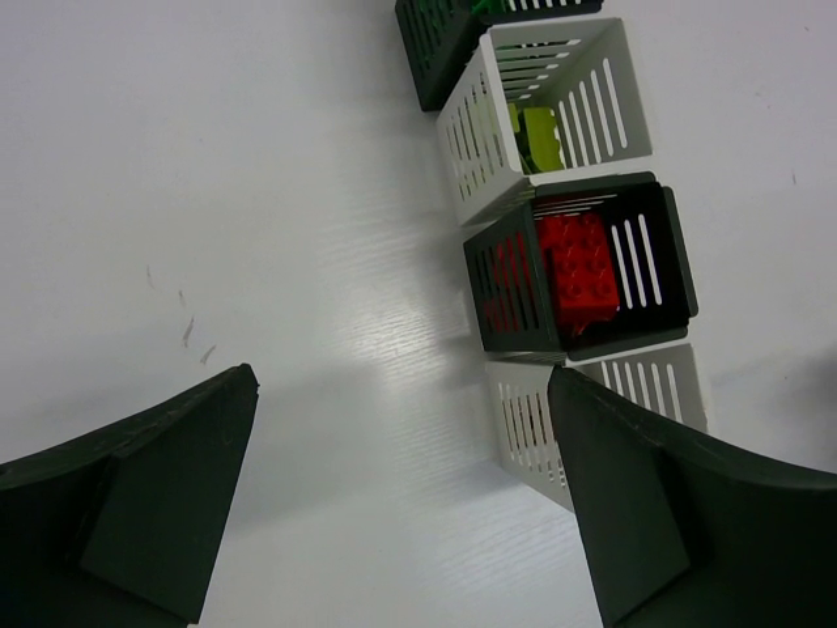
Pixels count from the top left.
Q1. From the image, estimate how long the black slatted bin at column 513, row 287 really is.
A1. 0.125 m

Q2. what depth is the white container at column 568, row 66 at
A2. 0.305 m

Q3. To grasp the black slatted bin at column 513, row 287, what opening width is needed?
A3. 0.084 m

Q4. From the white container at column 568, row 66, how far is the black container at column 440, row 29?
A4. 0.082 m

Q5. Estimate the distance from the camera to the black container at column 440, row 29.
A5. 0.281 m

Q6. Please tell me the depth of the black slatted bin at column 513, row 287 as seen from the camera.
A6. 0.276 m

